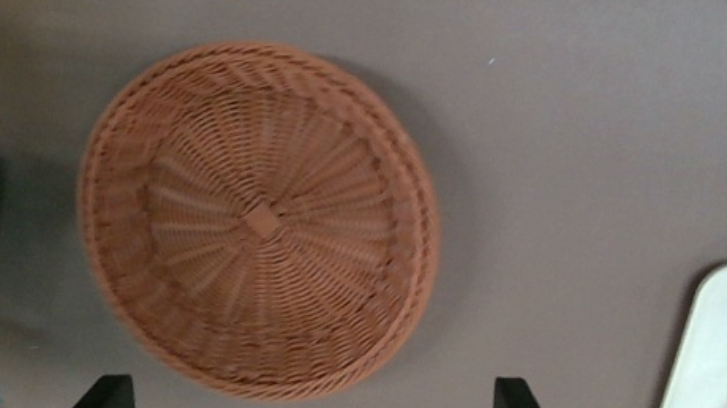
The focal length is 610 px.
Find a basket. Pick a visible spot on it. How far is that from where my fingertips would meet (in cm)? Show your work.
Where the fingertips would meet: at (319, 386), depth ≈ 16.3 cm
Basket: at (259, 209), depth ≈ 51.1 cm
Forward = object depth − fingertip depth = 51.1 − 16.3 = 34.8 cm
Right of the fingertips ≈ -7.5 cm
Down from the fingertips ≈ -3.6 cm
Distance = √(forward² + right² + down²) = √(34.8² + (-7.5)² + (-3.6)²) = 35.8 cm
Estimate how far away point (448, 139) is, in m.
0.486
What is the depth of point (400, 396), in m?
0.551
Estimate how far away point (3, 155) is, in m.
0.558
